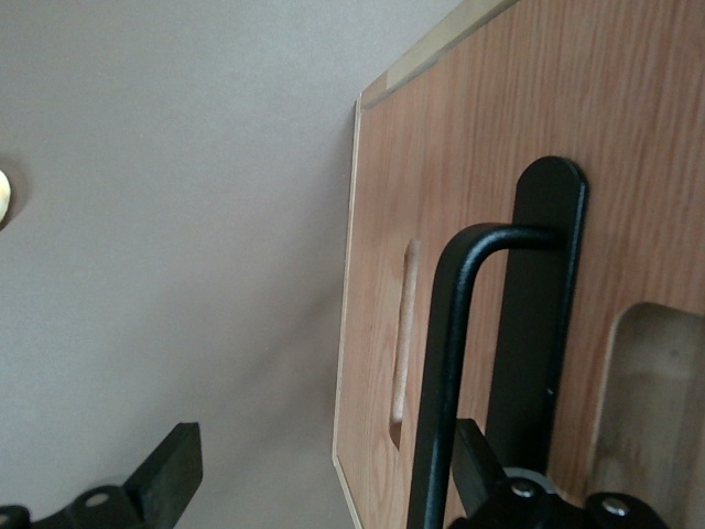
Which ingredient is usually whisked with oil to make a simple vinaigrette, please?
Vinegar

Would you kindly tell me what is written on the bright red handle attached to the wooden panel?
The handle on the panel is actually black rather than red, and no writing can be seen on it.

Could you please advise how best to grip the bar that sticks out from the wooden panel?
Close the jaws around the long straight part of the bar, then pull gently and steadily.

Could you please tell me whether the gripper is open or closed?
The gripper is open, with its two dark jaws set well apart.

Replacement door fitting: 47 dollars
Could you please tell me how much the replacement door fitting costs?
The replacement door fitting costs 47 dollars.

Which one is deeper in the image, the spot at pixel (153, 112) or the black bar handle at (441, 363)? Use a full sentence.
When the black bar handle at (441, 363) and the spot at pixel (153, 112) are compared by camera distance, the farther is the spot at pixel (153, 112).

Tell me the distance from the camera to the spot at pixel (114, 470). Use a full sentence.
Seen from the camera, the spot at pixel (114, 470) lies at a depth of 35.0 cm.

Distance of the spot at pixel (296, 227) relative to the spot at pixel (153, 112)? Use a full sentence.
The Euclidean distance from the spot at pixel (153, 112) to the spot at pixel (296, 227) measures 13.3 cm.

